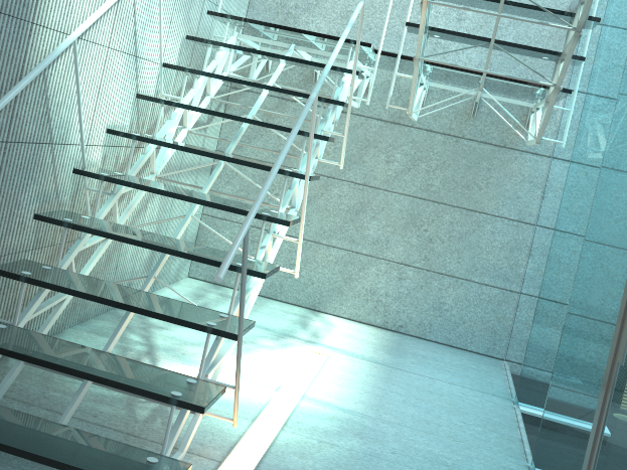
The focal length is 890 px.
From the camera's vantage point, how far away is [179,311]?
2.81 metres

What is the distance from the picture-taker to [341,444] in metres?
3.27

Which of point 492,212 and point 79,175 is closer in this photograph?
point 79,175

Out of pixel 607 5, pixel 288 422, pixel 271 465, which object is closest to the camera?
pixel 271 465

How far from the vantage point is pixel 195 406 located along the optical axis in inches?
98.0

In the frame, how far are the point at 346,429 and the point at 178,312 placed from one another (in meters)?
0.98

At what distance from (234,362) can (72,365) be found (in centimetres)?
146

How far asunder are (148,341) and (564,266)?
180cm

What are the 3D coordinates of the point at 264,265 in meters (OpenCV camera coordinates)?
(-0.17, 0.10, 3.07)

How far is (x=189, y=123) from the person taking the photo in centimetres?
411

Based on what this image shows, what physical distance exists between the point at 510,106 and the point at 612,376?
3.03 metres

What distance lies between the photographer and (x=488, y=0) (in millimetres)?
3858

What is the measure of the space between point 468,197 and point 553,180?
0.60 m

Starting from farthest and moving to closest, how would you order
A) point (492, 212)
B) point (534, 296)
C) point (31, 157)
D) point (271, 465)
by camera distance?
point (492, 212)
point (534, 296)
point (31, 157)
point (271, 465)

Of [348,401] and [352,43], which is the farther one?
[352,43]

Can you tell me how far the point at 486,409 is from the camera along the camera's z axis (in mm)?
4199

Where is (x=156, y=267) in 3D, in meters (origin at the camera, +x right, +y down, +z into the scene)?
(-0.55, 0.11, 3.13)

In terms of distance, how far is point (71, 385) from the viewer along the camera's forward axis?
3.20m

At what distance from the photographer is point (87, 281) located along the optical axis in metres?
2.92

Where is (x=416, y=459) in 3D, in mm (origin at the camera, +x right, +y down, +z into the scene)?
(366, 797, 3306)

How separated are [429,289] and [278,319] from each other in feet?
3.13

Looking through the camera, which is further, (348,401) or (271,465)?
(348,401)

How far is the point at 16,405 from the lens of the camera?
9.53 ft
